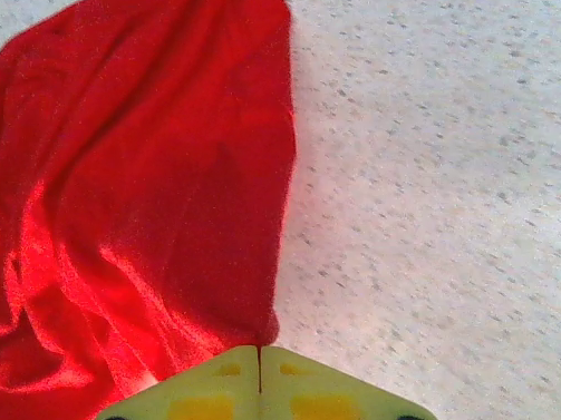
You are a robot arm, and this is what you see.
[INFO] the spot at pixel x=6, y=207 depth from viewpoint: 28.8cm
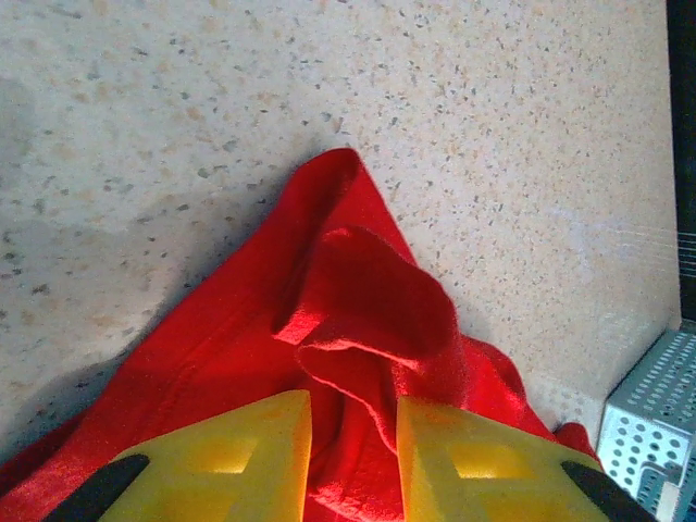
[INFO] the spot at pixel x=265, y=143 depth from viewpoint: 13.2cm
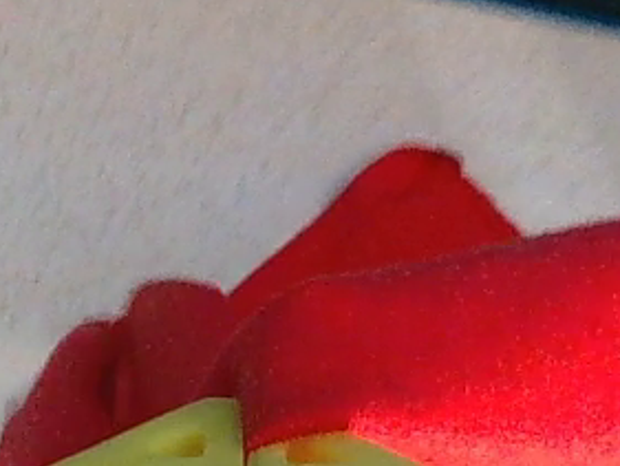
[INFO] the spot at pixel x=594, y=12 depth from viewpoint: 73.3cm
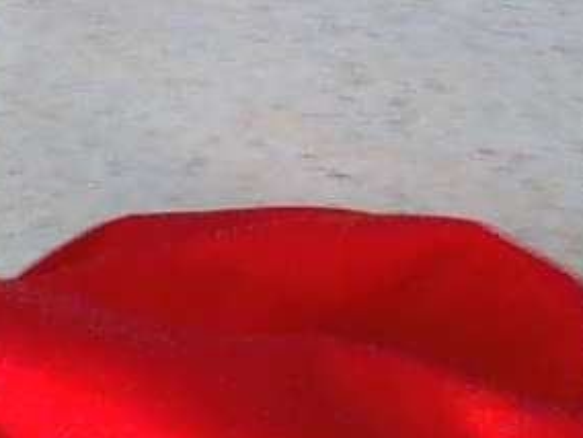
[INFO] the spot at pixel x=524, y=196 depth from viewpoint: 29.9cm
